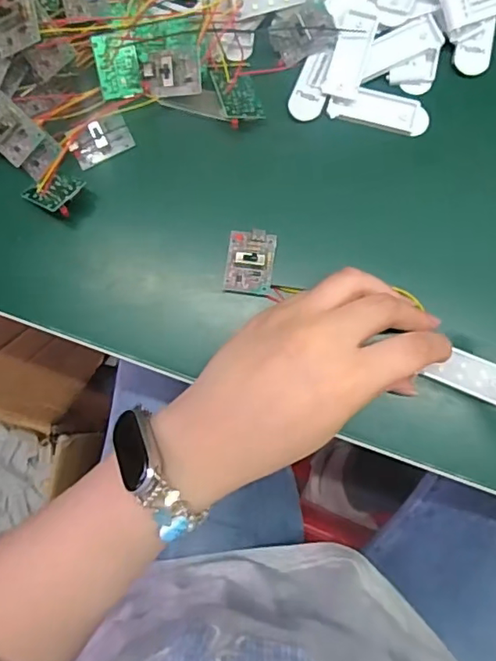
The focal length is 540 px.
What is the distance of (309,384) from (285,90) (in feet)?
0.577

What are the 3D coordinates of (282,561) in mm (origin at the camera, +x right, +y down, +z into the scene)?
(28, 192, 481)

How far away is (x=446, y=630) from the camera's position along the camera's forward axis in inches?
17.66

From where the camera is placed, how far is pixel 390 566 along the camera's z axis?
1.596 feet

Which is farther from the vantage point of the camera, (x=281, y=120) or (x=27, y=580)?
(x=281, y=120)

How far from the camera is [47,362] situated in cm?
60.2

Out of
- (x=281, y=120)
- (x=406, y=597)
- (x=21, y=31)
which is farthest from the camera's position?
(x=406, y=597)

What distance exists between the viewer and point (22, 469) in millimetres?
919

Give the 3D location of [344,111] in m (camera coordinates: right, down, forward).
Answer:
(0.057, -0.129, 0.310)

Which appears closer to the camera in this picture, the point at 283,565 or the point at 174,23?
the point at 174,23

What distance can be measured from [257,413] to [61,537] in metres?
0.120

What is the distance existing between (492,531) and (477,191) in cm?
26.8

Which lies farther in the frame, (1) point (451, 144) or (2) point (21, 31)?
(1) point (451, 144)

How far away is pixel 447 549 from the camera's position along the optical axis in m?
0.459

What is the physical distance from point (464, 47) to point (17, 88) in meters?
0.264

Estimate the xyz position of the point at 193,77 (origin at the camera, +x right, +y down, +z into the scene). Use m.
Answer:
(-0.031, -0.144, 0.294)

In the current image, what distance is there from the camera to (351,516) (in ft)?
2.349

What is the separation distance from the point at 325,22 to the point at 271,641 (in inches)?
13.21

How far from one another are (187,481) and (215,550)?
0.232 metres

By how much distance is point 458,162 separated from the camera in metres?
0.314

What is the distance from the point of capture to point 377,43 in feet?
0.993

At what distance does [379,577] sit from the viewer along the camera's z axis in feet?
1.525

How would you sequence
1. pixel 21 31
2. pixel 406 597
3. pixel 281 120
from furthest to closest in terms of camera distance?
pixel 406 597, pixel 281 120, pixel 21 31
